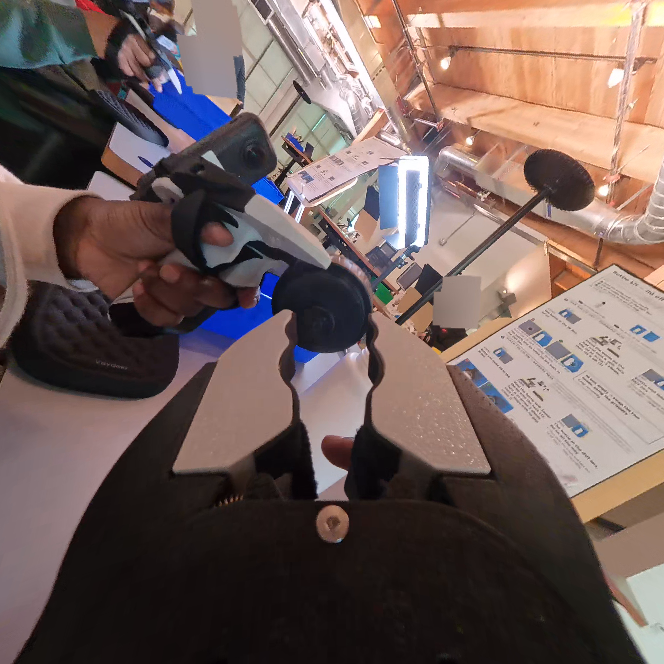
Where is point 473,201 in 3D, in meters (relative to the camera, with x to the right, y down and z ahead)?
(2.532, -2.328, 4.981)

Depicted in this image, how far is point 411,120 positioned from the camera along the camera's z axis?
4944 mm

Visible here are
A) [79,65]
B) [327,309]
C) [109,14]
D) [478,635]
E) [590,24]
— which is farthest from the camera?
[590,24]

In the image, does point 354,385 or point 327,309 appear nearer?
point 327,309

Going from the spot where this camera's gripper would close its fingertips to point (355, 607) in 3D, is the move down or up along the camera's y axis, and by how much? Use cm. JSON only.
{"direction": "down", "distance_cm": 4.9}

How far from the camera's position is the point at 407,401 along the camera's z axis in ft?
0.262

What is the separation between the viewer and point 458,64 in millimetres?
3773

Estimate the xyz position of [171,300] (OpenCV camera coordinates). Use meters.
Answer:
(-0.107, -0.021, 0.185)

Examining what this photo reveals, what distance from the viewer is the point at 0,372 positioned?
211 mm

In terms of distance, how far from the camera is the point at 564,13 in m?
2.021

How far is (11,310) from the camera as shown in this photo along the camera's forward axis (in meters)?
0.140

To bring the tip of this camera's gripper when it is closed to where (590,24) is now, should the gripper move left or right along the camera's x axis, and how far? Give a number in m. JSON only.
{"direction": "right", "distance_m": 1.808}

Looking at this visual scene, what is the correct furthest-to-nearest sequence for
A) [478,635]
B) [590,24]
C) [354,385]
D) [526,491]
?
1. [590,24]
2. [354,385]
3. [526,491]
4. [478,635]

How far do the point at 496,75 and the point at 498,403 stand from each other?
4.695m

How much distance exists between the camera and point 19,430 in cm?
19.0

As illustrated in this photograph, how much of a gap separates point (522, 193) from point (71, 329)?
4255 mm

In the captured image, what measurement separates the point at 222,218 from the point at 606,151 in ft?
13.051

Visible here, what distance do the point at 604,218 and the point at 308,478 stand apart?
3818mm

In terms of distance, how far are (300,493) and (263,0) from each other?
297.77 inches

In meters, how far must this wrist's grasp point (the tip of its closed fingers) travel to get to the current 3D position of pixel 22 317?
0.266

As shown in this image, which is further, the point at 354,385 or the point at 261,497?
the point at 354,385

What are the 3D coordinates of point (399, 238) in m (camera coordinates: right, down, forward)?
(0.257, -0.357, 1.060)

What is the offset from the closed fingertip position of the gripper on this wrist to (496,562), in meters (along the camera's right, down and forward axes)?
(0.029, 0.046, -0.099)

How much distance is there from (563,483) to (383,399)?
540 millimetres

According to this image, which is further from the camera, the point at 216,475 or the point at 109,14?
the point at 109,14

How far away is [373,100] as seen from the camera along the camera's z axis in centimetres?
449.0

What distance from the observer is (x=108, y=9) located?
522 mm
